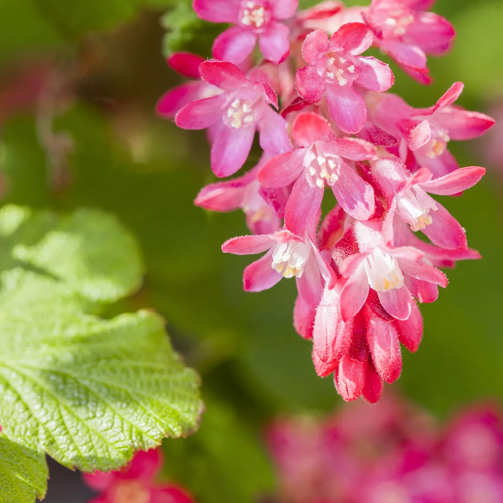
1. How wide is the five-petaled pink flower seen at column 235, row 116, so I know how far to open the claw?
0.011 m
2. What would you say the width of the pink flower seen at column 427, row 128 is?
0.011 m
3. I'd like to know the distance between the pink flower seen at column 427, row 128 and the five-petaled pink flower seen at column 235, row 116.
0.019 m
4. What's the distance from my viewpoint to the pink flower seen at column 427, row 128?
1: 0.096 m
2: 0.063 m
1
5. What's the camera depth reading for the five-petaled pink flower seen at column 235, row 116?
1: 0.054 m
2: 0.103 m
2
